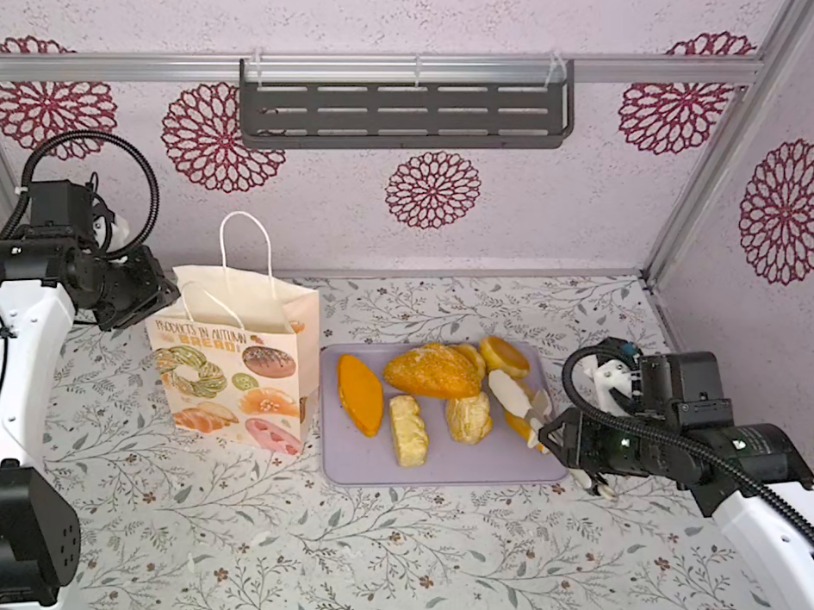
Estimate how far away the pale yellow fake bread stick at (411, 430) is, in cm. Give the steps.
Edges: (406, 394), (416, 467)
True span ≈ 11.2 cm
Span in the image = √((416 − 406)² + (467 − 394)²) = 74 px
Focal length ≈ 640 px
Distance from the camera = focal length × true span ÷ span in the image = 640 × 11.2 ÷ 74 = 96.9 cm
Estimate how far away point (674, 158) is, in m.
1.10
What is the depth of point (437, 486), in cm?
96.2
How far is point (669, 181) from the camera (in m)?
1.14
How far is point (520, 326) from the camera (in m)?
1.16
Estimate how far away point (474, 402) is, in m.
0.96
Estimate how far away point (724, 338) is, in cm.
109.1
